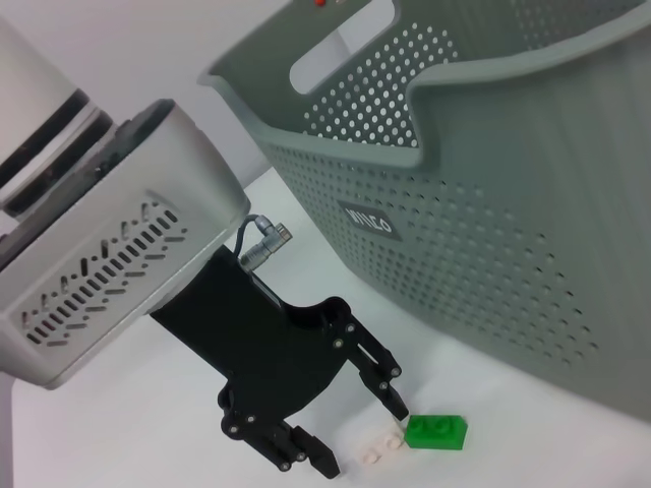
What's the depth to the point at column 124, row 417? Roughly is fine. I'd estimate 21 inches.
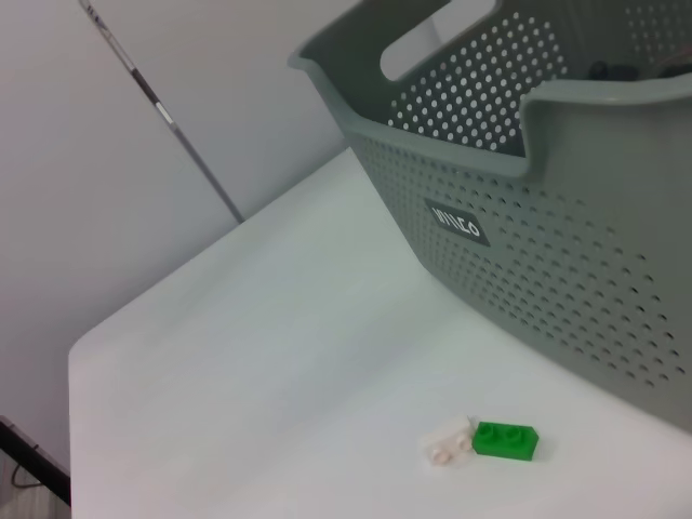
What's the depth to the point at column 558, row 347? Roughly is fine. I'd estimate 14 inches.
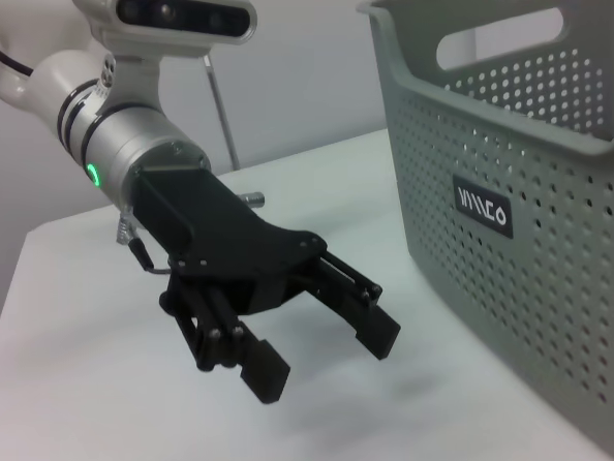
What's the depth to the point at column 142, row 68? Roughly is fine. I'd estimate 14 inches.
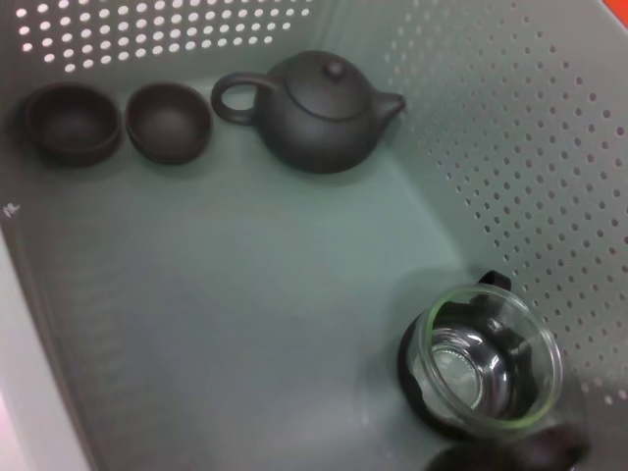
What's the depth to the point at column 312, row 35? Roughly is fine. I'd estimate 15 inches.
